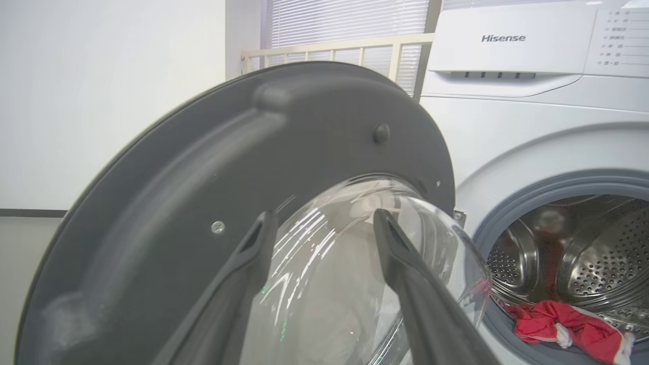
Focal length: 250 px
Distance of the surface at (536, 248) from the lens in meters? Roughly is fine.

The surface at (536, 248) has a depth from the camera of 0.63 meters.

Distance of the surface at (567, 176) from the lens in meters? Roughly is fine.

The surface at (567, 176) has a depth from the camera of 0.32 meters.

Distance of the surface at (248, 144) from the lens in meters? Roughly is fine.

The surface at (248, 144) has a depth from the camera of 0.13 meters.

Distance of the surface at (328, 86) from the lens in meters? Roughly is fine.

The surface at (328, 86) has a depth from the camera of 0.15 meters.

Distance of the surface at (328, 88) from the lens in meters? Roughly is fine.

The surface at (328, 88) has a depth from the camera of 0.15 meters.

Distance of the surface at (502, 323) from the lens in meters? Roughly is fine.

The surface at (502, 323) has a depth from the camera of 0.41 meters.

